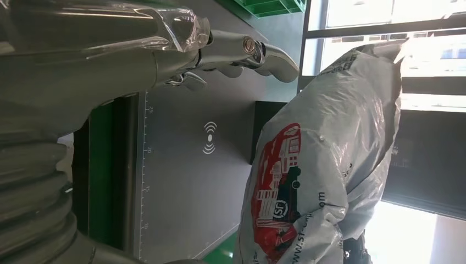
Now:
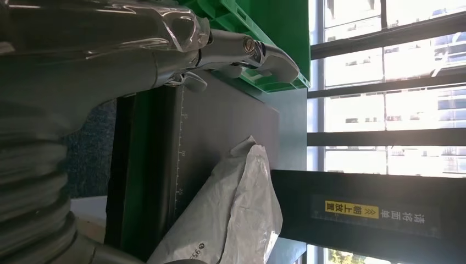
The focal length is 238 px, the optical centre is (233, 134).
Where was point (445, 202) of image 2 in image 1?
[421, 136]
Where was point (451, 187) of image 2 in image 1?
[430, 122]
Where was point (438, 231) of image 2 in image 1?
[409, 164]
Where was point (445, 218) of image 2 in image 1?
[418, 152]
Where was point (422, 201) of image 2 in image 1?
[400, 135]
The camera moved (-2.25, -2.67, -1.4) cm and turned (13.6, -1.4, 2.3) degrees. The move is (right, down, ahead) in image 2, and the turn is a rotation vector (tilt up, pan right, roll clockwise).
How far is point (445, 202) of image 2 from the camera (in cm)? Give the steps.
Same point in image 1: (421, 136)
Lens distortion: small
Without the rotation = (421, 136) rotated by (-13.6, 1.4, -2.3) degrees = (437, 186)
Shift in y = 186 - 202 = -16 px
Pixels from centre = 186 - 134 = 52 px
Depth = (focal length · move down - pixels from centre · move ahead) / shift = (238 · (-2.67) - 52 · (-1.4)) / (-16) = (-635.46 - (-72.8)) / (-16) = -562.66 / (-16) = 35.2 cm
